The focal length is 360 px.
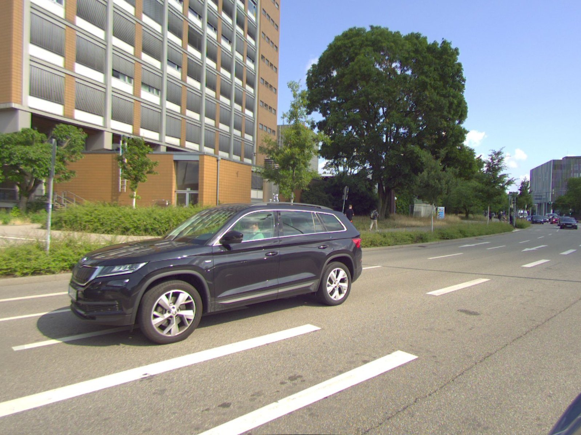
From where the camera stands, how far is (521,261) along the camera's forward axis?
11652 millimetres

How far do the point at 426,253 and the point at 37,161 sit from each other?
23.5 metres

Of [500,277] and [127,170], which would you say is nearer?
[500,277]

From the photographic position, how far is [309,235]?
5.62m

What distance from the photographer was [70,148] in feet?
78.6

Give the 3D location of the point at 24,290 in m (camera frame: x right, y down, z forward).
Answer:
(-5.10, 1.34, 7.14)

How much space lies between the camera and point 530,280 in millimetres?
8283

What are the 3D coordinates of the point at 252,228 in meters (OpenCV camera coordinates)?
(-0.56, 0.15, 5.47)

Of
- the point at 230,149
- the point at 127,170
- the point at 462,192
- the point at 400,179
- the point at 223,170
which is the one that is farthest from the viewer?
the point at 462,192

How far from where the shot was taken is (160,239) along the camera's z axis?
486cm

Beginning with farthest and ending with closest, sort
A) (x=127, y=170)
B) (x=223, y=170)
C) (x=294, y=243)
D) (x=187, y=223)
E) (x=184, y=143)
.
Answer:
(x=184, y=143), (x=223, y=170), (x=127, y=170), (x=187, y=223), (x=294, y=243)

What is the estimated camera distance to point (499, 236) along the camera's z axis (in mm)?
25883

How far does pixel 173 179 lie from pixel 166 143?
14.3m

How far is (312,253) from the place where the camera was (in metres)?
5.65

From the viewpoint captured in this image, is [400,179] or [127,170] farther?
[400,179]

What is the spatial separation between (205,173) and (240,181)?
178 inches

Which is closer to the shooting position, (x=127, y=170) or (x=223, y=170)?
(x=127, y=170)

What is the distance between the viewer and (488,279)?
8359mm

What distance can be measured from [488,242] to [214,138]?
1430 inches

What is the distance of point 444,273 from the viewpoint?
934 cm

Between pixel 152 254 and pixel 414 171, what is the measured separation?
3045 cm

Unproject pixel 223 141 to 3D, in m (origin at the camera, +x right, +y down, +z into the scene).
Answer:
(-9.10, -10.02, 49.53)

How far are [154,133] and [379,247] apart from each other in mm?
29917
